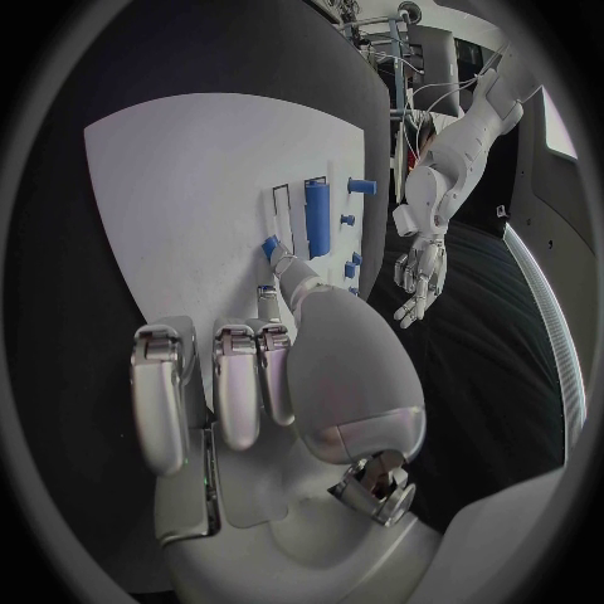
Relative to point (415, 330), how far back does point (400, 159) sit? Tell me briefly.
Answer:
36.1 cm behind.
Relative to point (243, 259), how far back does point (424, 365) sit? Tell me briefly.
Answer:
51.5 cm behind.
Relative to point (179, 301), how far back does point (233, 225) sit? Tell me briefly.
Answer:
2.0 cm behind.
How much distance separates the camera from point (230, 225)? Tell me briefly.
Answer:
About 12.6 cm.
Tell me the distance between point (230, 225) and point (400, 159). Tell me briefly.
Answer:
Around 171.7 cm.
